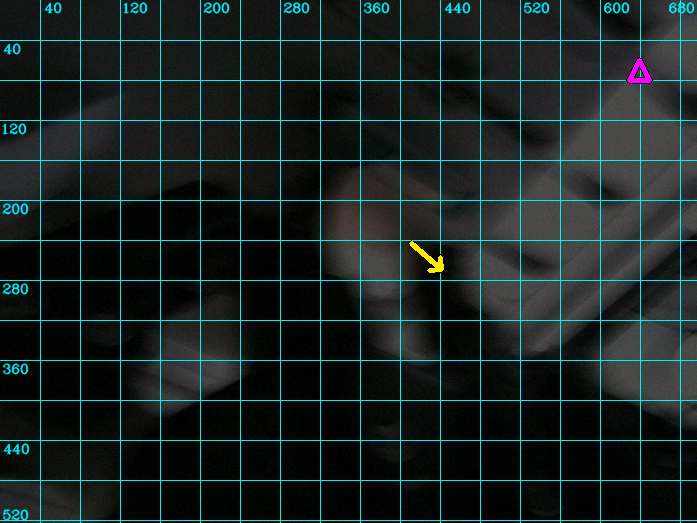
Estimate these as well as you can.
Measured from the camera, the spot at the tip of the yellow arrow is 0.143 meters away.
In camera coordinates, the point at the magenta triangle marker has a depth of 0.150 meters.
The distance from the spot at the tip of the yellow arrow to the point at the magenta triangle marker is 0.100 meters.
